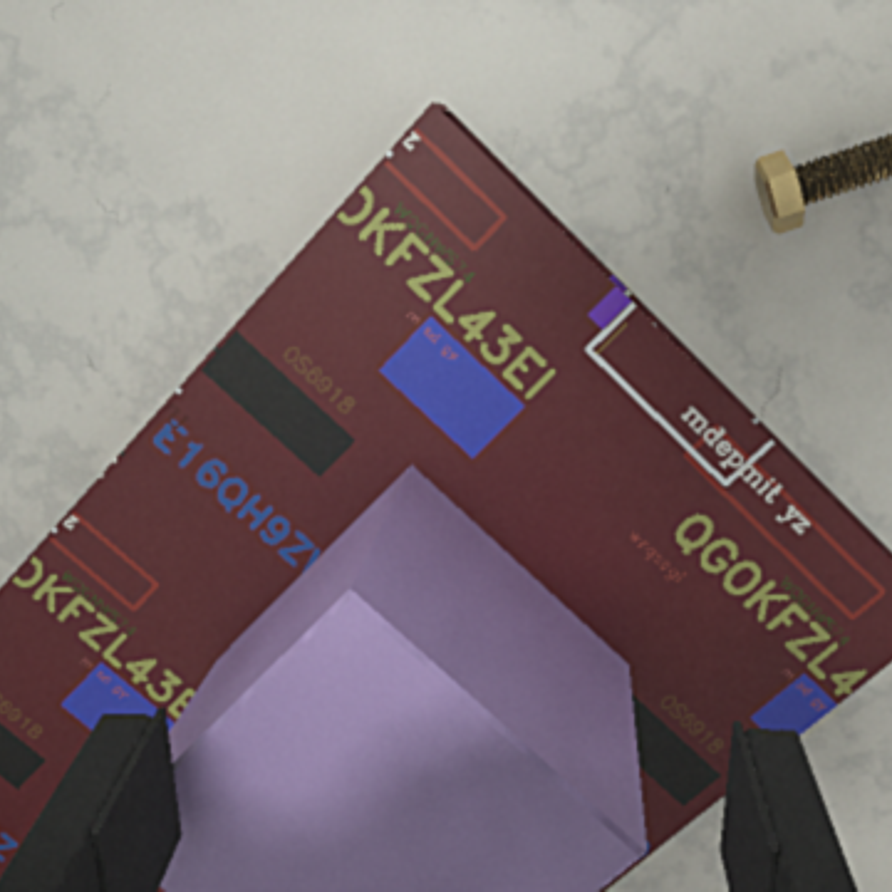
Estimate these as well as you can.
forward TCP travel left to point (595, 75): 3 inches
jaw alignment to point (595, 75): right: 1 inch, up: 4 inches
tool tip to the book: 3 inches
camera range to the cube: 6 inches
